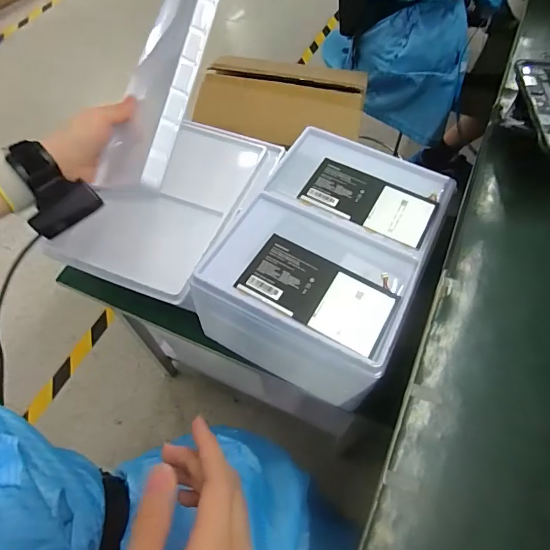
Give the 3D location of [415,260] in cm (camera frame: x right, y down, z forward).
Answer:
(17.2, -1.8, 48.9)

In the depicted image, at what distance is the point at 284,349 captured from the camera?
0.48 meters

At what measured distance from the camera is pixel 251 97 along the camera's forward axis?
0.84 meters

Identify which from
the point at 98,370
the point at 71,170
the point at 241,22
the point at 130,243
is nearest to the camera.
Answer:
the point at 71,170

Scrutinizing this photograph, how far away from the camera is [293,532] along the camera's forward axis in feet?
1.25

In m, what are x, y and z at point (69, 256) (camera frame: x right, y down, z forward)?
(-0.300, -0.028, 0.581)

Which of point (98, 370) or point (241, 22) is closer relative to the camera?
point (98, 370)

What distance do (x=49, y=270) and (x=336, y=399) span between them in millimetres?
1018

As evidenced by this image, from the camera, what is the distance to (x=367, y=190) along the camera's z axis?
556 millimetres

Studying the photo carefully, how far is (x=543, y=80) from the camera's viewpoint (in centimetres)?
46.7

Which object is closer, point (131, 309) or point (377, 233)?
point (377, 233)

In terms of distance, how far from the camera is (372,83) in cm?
94.9

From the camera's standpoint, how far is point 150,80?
0.47 meters

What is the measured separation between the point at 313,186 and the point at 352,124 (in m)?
0.33

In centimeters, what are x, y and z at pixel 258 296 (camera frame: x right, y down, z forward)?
(-1.9, 2.5, 45.9)

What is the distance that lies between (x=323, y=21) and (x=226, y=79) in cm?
156.5

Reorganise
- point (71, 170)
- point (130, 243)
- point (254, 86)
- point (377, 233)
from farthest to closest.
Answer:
point (254, 86) > point (130, 243) > point (377, 233) > point (71, 170)

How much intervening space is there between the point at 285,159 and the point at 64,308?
89.1 cm

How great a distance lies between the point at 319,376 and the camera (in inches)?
19.05

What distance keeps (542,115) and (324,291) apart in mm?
300

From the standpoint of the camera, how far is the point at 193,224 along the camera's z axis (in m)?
0.62

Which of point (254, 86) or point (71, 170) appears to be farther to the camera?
point (254, 86)

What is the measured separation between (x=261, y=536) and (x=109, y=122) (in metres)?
0.47
